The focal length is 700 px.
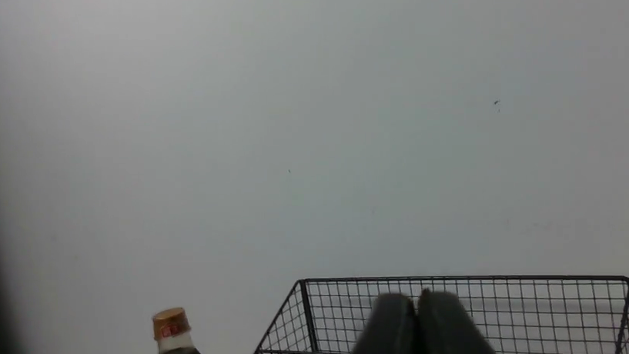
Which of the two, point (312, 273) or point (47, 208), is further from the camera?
point (47, 208)

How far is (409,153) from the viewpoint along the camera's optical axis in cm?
66.2

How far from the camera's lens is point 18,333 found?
1106 mm

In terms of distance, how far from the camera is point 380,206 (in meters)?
0.694

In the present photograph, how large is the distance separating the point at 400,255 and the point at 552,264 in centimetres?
15.4

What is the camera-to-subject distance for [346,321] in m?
0.755

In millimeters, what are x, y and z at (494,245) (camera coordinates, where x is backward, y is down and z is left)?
(-635, 63, -166)

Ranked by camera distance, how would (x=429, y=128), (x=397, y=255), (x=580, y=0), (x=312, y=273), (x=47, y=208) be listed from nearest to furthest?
(x=580, y=0), (x=429, y=128), (x=397, y=255), (x=312, y=273), (x=47, y=208)

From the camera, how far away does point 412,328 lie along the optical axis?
0.325ft

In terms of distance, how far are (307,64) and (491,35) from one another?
19.5cm

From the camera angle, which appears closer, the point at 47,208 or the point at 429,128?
the point at 429,128

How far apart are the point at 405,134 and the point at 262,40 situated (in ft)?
0.604

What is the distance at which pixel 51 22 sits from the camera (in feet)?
2.946

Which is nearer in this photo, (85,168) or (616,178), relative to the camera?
(616,178)

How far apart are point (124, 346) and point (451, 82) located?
602 mm

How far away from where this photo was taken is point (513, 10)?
1.880 feet

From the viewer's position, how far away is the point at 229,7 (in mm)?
738

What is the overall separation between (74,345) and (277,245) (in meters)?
0.422

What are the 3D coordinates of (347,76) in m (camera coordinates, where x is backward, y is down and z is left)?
(-0.679, -0.098, -0.032)

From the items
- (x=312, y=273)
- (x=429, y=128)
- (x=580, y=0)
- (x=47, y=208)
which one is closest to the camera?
(x=580, y=0)

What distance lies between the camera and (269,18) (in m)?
0.713

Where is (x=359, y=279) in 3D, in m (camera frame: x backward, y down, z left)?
(-0.720, 0.106, -0.047)

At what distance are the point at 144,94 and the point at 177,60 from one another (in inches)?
2.75
